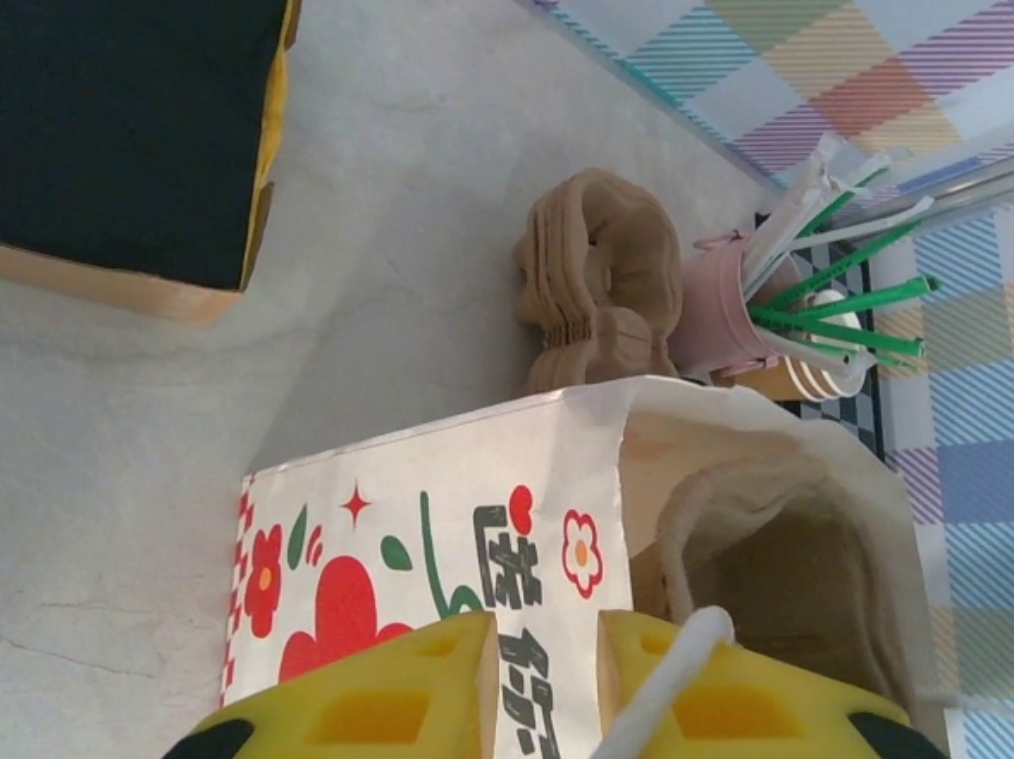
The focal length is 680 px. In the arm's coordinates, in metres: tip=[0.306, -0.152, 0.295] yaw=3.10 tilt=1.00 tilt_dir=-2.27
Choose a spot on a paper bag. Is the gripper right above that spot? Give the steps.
Paper bag: pixel (513, 508)
Where the gripper would land: (100, 605)
Error right in the image: about 0.035 m
Error up in the image: about 0.024 m
Image right, in the arm's axes = (cos(yaw), sin(yaw)) = (cos(3.10), sin(3.10)) = (-0.999, 0.042)
Image up, in the arm's axes = (-sin(yaw), cos(yaw)) = (-0.042, -0.999)
Move = error right * image right + error up * image up = 0.035 * (-0.999, 0.042) + 0.024 * (-0.042, -0.999) = (-0.036, -0.023) m
Target = tip + move = (0.306, -0.152) + (-0.036, -0.023) = (0.270, -0.175) m
Distance to move = sqrt((-0.036)^2 + (-0.023)^2) = 0.043 m
Lined up (within 0.02 m)? 0.043 >= 0.02, so no
